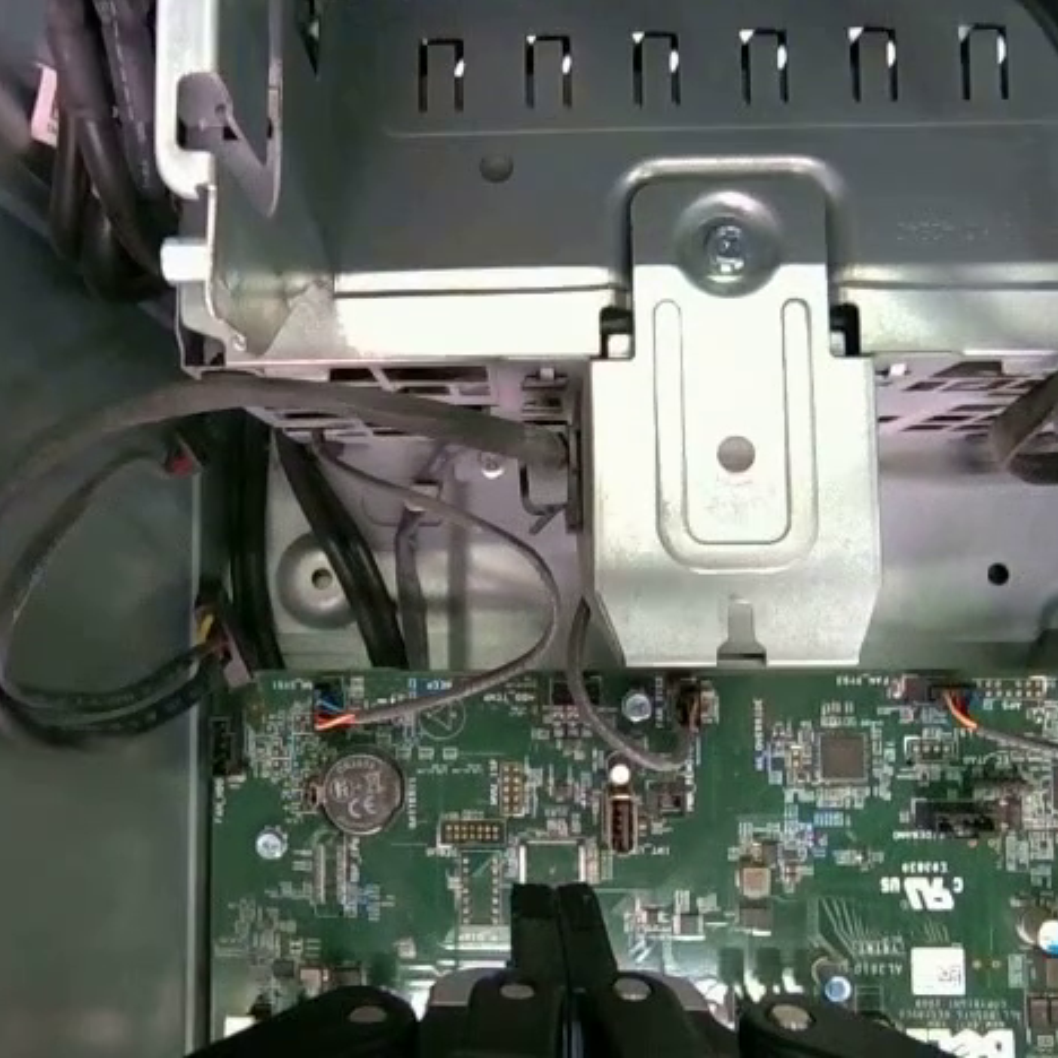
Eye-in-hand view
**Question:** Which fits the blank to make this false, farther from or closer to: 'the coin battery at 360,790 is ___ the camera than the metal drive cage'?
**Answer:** Closer to

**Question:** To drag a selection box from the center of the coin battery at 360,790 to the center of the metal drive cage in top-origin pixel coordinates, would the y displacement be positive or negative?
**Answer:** Negative

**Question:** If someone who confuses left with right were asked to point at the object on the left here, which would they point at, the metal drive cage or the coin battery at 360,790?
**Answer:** The metal drive cage

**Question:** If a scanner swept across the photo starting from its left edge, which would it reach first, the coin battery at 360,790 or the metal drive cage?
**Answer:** The coin battery

